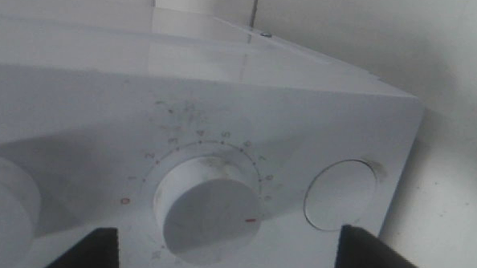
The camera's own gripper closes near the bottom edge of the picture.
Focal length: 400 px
Up or down, and how much, to bring the fingers in line with the knob at <206, 204> in the wrist camera picture? Report lengths in inches.
0.2 inches up.
In the direction the gripper is pointing, how far off is the knob at <206, 204>?
A. 0.5 inches B. 0.9 inches
B
